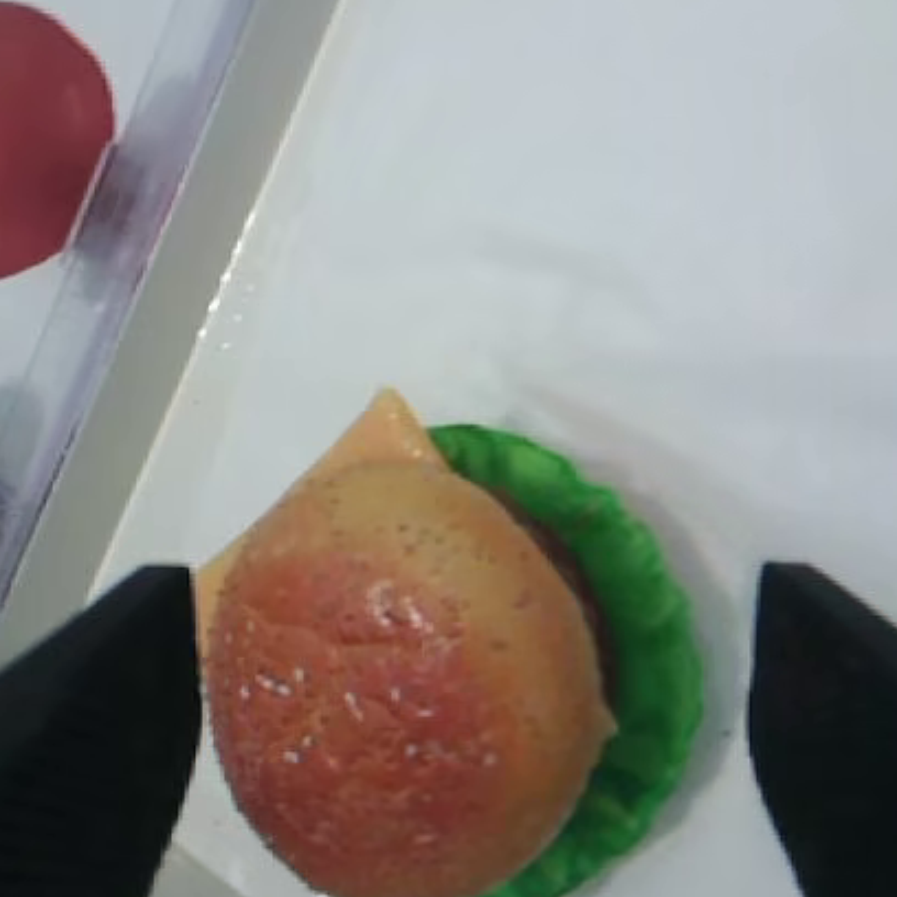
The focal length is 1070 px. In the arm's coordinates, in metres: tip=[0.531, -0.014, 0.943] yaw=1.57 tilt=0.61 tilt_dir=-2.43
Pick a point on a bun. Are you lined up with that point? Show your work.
Bun: pixel (405, 680)
Going straight down, the gripper lands at: (735, 558)
Gap right in the picture ~ -0.041 m
Gap up in the picture ~ -0.018 m
Picture right, in the arm's axes = (cos(yaw), sin(yaw)) = (cos(1.57), sin(1.57)) = (0.001, 1.000)
Picture up, in the arm's axes = (-sin(yaw), cos(yaw)) = (-1.000, 0.001)
Move = gap right * picture right + gap up * picture up = -0.041 * (0.001, 1.000) + (-0.018) * (-1.000, 0.001) = (0.018, -0.041) m
Target = tip + move = (0.531, -0.014) + (0.018, -0.041) = (0.549, -0.055) m
Length of the move = sqrt(0.018**2 + (-0.041)**2) = 0.045 m
Lined up (within 0.02 m)? 0.045 >= 0.02, so no
